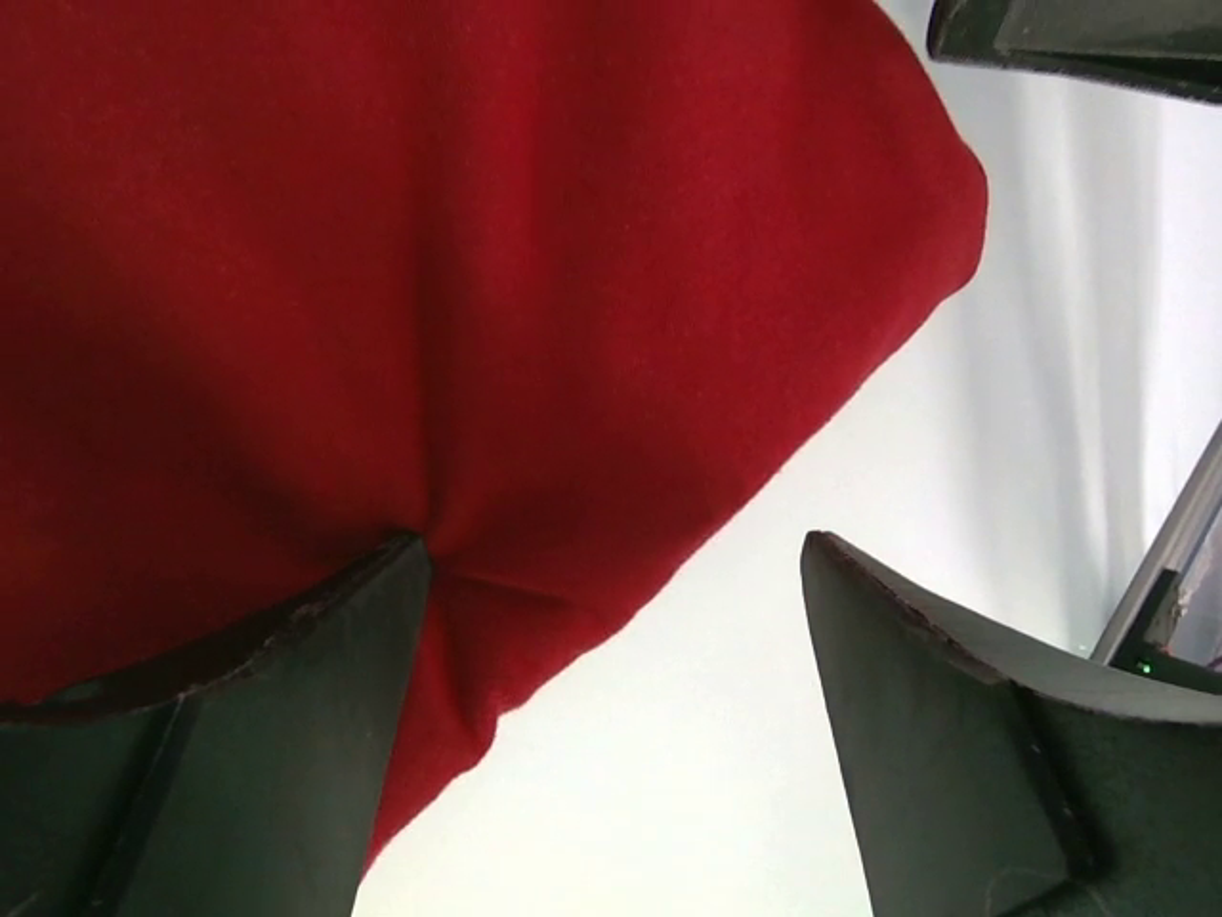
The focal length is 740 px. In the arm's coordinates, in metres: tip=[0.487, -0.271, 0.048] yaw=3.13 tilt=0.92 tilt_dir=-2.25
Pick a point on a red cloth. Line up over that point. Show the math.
Red cloth: at (478, 344)
Where the gripper would land: (576, 532)
Gap right in the image ~ -0.019 m
Gap up in the image ~ 0.041 m
Image right, in the arm's axes = (cos(yaw), sin(yaw)) = (cos(3.13), sin(3.13)) = (-1.000, 0.012)
Image up, in the arm's axes = (-sin(yaw), cos(yaw)) = (-0.012, -1.000)
Move = gap right * image right + gap up * image up = -0.019 * (-1.000, 0.012) + 0.041 * (-0.012, -1.000) = (0.019, -0.041) m
Goal = tip + move = (0.487, -0.271) + (0.019, -0.041) = (0.506, -0.312) m
Length of the move = sqrt(0.019**2 + (-0.041)**2) = 0.045 m
Lined up before the move (within 0.02 m)? 0.045 >= 0.02, so no
